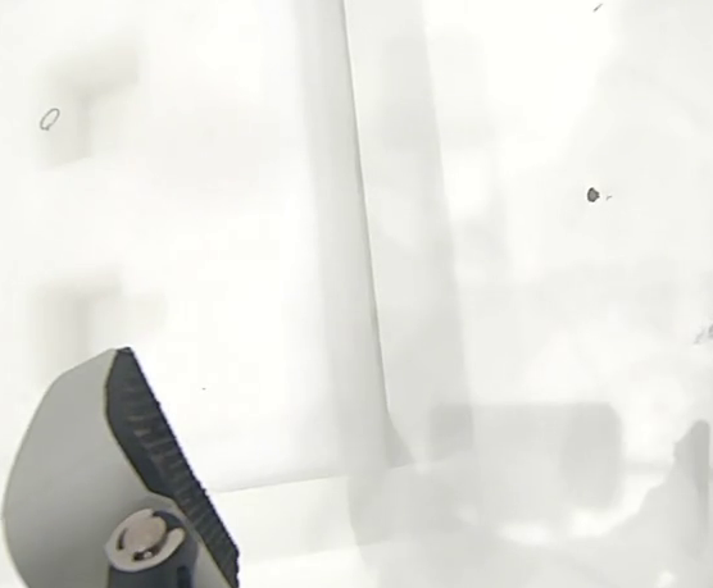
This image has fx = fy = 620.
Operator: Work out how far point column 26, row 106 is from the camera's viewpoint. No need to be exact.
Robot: 12 inches.
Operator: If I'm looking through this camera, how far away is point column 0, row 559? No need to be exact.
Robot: 11 inches.
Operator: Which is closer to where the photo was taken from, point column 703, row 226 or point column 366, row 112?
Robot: Point column 703, row 226.
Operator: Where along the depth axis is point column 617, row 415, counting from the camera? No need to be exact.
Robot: 8 inches.
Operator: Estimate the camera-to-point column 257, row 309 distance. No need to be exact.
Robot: 9 inches.
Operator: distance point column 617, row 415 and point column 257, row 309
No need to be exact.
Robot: 5 inches.
